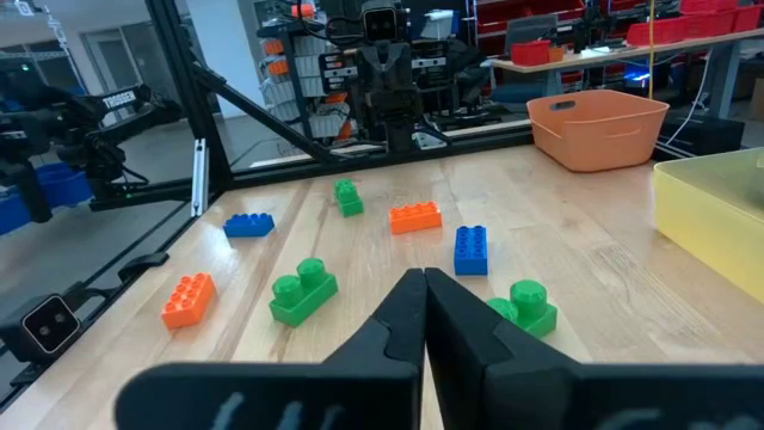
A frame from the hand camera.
Input: How far should you strafe to line up with the blue studded plastic brick at [470, 250]? A rough figure will do.
Output: 8 cm to the right
Input: How far should you strafe to line up with the orange block at [186, 303]? A rough figure will do.
Output: 21 cm to the left
Input: How far should you strafe to line up with the yellow bin at [709, 209]? A rough figure will do.
Output: 26 cm to the right
Input: By how much should the gripper move forward to bring its tips level with the orange block at [186, 303]? A rough figure will do.
Output: roughly 23 cm
Input: If the end effector travels 11 cm straight along where it's pointed, does it stop short of the blue studded plastic brick at [470, 250]? Yes or no?
Output: yes
Input: Distance from the jaw tips to the yellow bin at [709, 209] along the approach axis? A rough figure will do.
Output: roughly 20 cm
